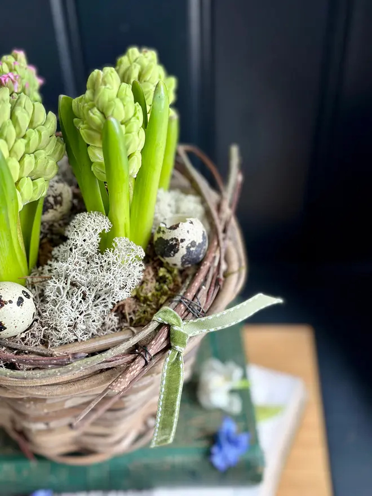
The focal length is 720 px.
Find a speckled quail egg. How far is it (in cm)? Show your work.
Location: (181, 241)
Endpoints: (154, 239), (207, 243)
Apparent span = √((207 - 154)² + (243 - 239)²) = 53 px
Real span ≈ 3.2 cm
Depth = focal length · real span / apparent span = 720 · 3.2 / 53 = 43.5 cm
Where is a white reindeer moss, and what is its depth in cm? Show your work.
Location: (84, 282)
Endpoints: (47, 342), (110, 223)
Apparent span = √((110 - 47)² + (342 - 223)²) = 135 px
Real span ≈ 7.8 cm
Depth = focal length · real span / apparent span = 720 · 7.8 / 135 = 41.6 cm
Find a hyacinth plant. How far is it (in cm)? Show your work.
Location: (123, 142)
Endpoints: (109, 247), (128, 49)
Apparent span = √((128 - 109)² + (247 - 49)²) = 199 px
Real span ≈ 11.2 cm
Depth = focal length · real span / apparent span = 720 · 11.2 / 199 = 40.5 cm
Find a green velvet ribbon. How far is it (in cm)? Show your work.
Location: (177, 358)
Endpoints: (150, 445), (260, 293)
Apparent span = √((260 - 150)² + (445 - 293)²) = 188 px
Real span ≈ 10.7 cm
Depth = focal length · real span / apparent span = 720 · 10.7 / 188 = 41.0 cm
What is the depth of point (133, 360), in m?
0.395
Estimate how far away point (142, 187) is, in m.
0.418
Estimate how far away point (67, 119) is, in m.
0.402
